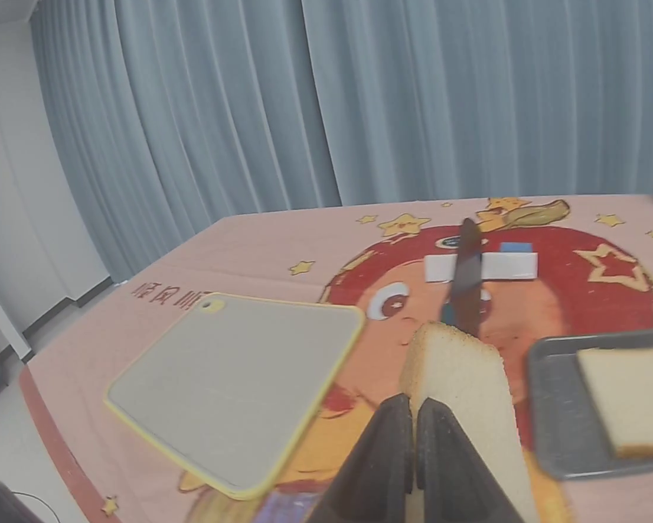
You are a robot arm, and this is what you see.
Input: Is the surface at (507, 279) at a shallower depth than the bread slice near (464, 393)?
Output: no
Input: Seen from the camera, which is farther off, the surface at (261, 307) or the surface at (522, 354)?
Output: the surface at (261, 307)
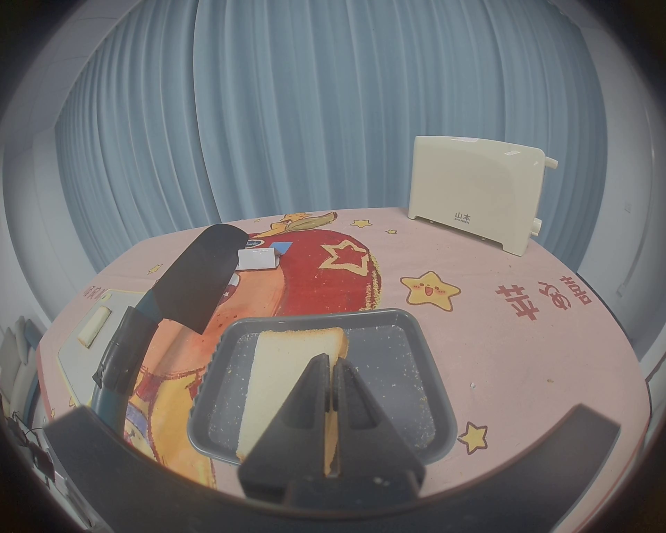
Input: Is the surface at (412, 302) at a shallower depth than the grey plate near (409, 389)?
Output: no
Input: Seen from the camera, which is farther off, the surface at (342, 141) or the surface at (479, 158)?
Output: the surface at (342, 141)
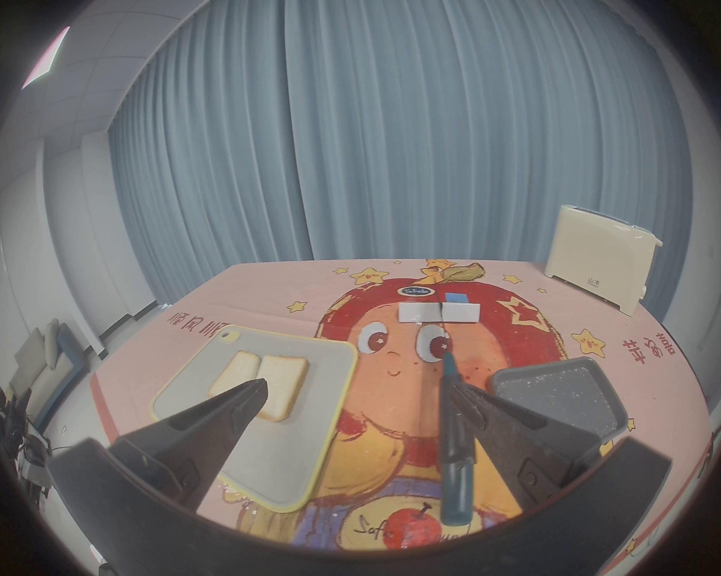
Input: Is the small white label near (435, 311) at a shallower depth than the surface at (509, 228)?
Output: yes
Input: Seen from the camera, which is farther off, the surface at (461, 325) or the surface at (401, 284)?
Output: the surface at (401, 284)
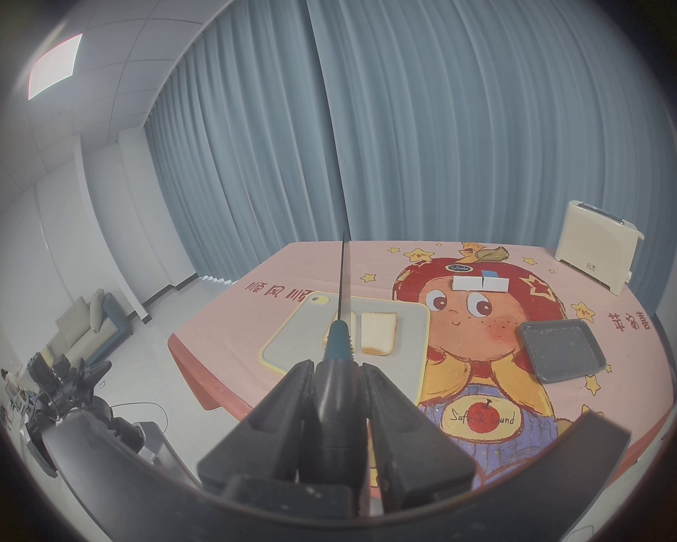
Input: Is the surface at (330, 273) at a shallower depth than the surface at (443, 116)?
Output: yes
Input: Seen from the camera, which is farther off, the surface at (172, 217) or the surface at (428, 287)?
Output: the surface at (172, 217)
